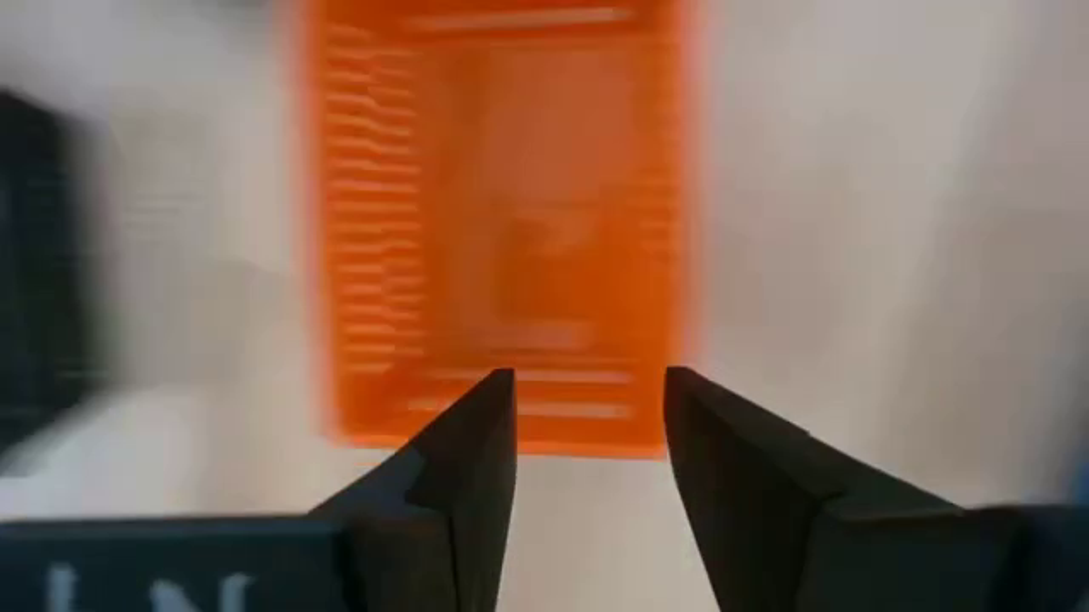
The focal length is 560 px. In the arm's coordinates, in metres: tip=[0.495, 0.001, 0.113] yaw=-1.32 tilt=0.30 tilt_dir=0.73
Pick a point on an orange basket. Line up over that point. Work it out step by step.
Orange basket: at (502, 240)
Spot straight below the gripper: (610, 330)
Error right in the picture ≈ -0.042 m
Error up in the picture ≈ 0.034 m
Picture right, in the arm's axes = (cos(yaw), sin(yaw)) = (cos(-1.32), sin(-1.32)) = (0.248, -0.969)
Picture up, in the arm's axes = (-sin(yaw), cos(yaw)) = (0.969, 0.248)
Move = error right × picture right + error up × picture up = -0.042 × (0.248, -0.969) + 0.034 × (0.969, 0.248) = (0.023, 0.049) m
Target = tip + move = (0.495, 0.001) + (0.023, 0.049) = (0.518, 0.050) m
Distance to move = √(0.023² + 0.049²) = 0.054 m
Lined up to begin with (within 0.02 m)? 0.054 ≥ 0.02, so no
